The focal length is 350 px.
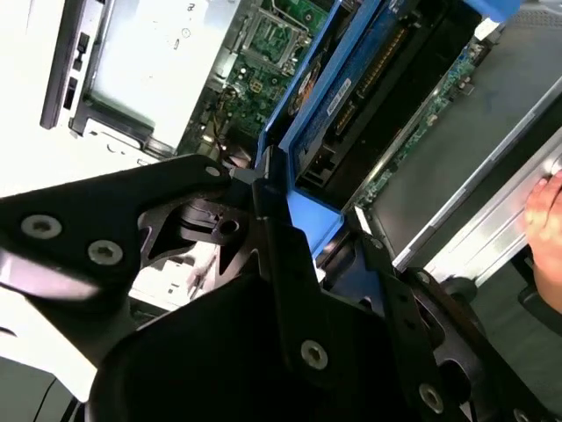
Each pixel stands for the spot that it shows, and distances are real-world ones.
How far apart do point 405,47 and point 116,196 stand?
0.333 feet

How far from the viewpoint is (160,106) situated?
27.5cm

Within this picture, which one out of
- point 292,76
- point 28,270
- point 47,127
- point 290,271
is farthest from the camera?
point 292,76

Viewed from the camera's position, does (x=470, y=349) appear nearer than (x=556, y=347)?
Yes

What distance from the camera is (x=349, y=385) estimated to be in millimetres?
68

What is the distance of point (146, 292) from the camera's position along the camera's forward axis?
59.3 cm

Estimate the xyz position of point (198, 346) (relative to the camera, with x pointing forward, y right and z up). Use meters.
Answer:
(0.064, -0.015, -0.025)

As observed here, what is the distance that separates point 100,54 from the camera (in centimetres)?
25.4

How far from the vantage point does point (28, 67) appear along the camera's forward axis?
0.248 m

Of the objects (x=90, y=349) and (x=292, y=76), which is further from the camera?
(x=292, y=76)

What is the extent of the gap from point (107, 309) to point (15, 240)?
0.067 feet

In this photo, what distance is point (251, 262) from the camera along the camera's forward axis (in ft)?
0.311

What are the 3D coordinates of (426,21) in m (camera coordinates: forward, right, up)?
(0.111, 0.047, 0.061)

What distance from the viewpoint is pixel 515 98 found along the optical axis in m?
0.313

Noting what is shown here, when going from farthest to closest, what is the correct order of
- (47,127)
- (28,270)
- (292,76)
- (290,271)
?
1. (292,76)
2. (47,127)
3. (290,271)
4. (28,270)

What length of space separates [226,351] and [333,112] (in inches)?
3.87

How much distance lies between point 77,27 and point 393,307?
269 mm

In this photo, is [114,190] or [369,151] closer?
[114,190]

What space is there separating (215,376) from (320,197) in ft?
0.299

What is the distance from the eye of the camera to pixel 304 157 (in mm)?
143

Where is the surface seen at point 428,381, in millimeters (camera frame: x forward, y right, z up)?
(74, 32, -37)

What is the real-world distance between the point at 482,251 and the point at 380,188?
221 mm

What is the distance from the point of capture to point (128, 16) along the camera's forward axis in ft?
0.795
